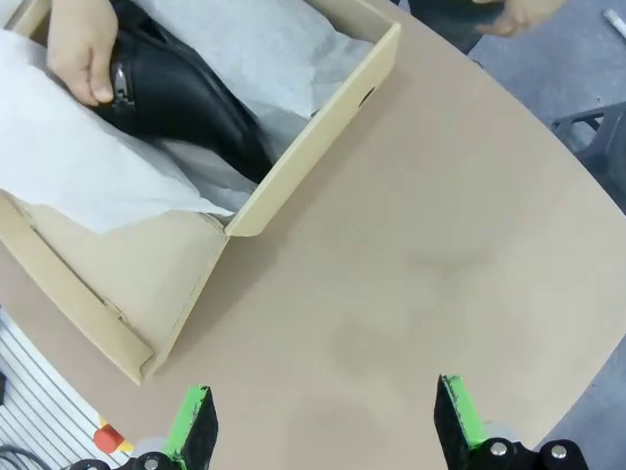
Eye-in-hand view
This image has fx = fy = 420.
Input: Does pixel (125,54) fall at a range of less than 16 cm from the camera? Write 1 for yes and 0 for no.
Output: 0
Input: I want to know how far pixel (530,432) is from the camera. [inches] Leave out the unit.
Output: 14.6
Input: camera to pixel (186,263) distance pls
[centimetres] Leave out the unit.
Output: 39.9
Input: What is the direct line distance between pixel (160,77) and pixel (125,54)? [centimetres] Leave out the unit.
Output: 4.2
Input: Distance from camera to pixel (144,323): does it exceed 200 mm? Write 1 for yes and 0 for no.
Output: 1
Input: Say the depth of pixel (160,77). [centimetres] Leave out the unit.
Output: 30.4
